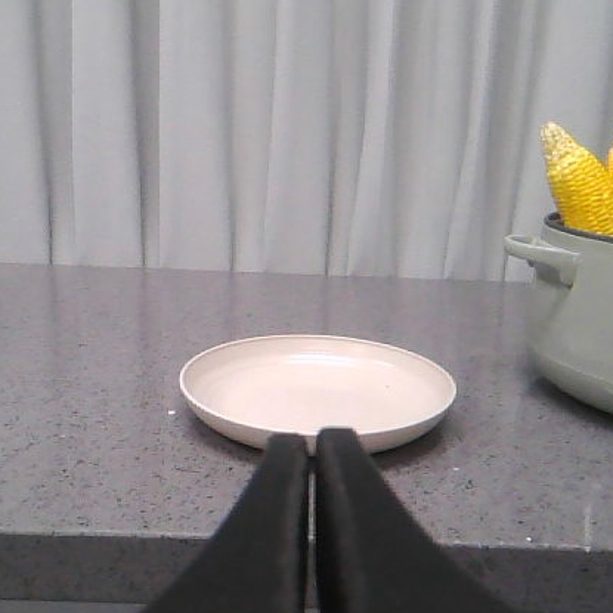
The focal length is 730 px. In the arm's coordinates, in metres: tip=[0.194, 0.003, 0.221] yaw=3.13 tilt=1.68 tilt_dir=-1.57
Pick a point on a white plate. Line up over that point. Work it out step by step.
White plate: pixel (260, 386)
Spot straight below the gripper: below the image
Error right in the image ≈ -0.025 m
Error up in the image ≈ 0.403 m
Image right, in the arm's axes = (cos(yaw), sin(yaw)) = (cos(3.13), sin(3.13)) = (-1.000, 0.012)
Image up, in the arm's axes = (-sin(yaw), cos(yaw)) = (-0.012, -1.000)
Move = error right · image right + error up · image up = -0.025 · (-1.000, 0.012) + 0.403 · (-0.012, -1.000) = (0.020, -0.403) m
Goal = tip + move = (0.194, 0.003) + (0.020, -0.403) = (0.214, -0.400) m
Length of the move = √(0.020² + (-0.403)²) = 0.403 m
Lined up already (within 0.02 m)? 0.403 ≥ 0.02, so no
